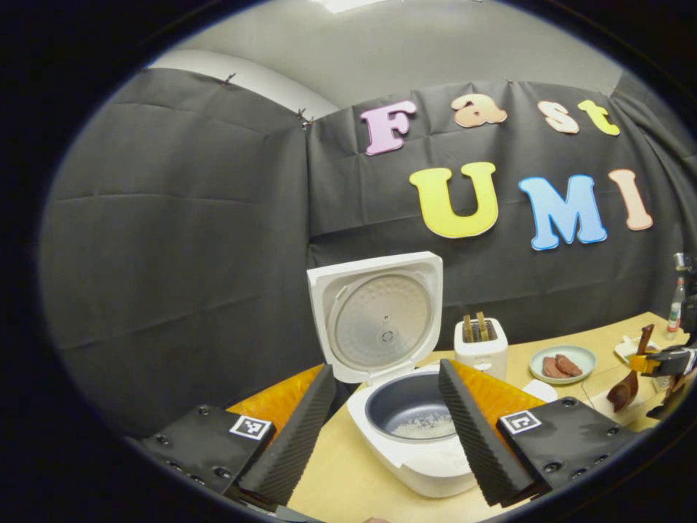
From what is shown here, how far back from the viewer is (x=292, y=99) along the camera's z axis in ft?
6.395

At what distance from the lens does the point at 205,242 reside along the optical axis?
679mm

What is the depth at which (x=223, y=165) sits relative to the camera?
752 millimetres

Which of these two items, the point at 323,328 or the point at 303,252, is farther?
the point at 303,252

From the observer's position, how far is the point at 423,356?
0.442m

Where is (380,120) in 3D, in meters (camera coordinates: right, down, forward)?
(0.131, -0.793, 0.936)

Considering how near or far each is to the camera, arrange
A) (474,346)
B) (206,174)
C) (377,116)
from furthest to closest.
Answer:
(377,116)
(206,174)
(474,346)

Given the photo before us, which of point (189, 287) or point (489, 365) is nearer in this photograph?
point (489, 365)

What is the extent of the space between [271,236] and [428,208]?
25.05 inches

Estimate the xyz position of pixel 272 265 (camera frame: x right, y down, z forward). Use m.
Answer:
(-0.306, 0.017, 0.894)

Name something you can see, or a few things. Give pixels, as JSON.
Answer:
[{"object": "cooker", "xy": [415, 436]}, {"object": "table", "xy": [350, 479]}]

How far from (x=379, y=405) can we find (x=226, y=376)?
56.5 cm

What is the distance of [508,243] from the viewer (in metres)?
0.683

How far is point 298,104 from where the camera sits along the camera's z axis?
202.4 centimetres

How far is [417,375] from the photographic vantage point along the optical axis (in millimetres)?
395

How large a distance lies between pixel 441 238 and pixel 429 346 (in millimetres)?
508

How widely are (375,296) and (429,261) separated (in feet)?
0.397

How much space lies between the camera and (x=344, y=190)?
101.0 cm
